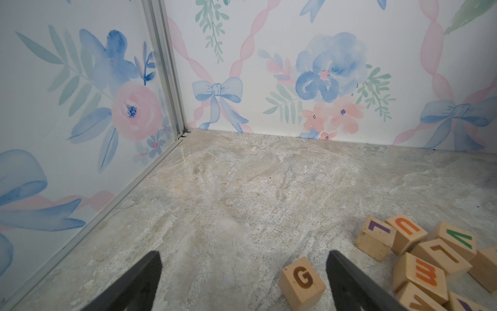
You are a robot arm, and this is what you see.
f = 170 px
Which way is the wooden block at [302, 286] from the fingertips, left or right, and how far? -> right by 5.3 centimeters
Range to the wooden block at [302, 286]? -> roughly 16.0 centimeters
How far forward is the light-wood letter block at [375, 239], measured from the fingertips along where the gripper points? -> roughly 7.3 centimeters
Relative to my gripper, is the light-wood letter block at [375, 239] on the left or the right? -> right
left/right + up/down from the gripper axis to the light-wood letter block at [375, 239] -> right by 14.6 centimeters, then down by 7.4 centimeters
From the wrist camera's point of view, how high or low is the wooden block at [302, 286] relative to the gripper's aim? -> down by 8.2 centimeters
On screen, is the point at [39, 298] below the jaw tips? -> yes
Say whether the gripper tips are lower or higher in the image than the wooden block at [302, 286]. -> higher
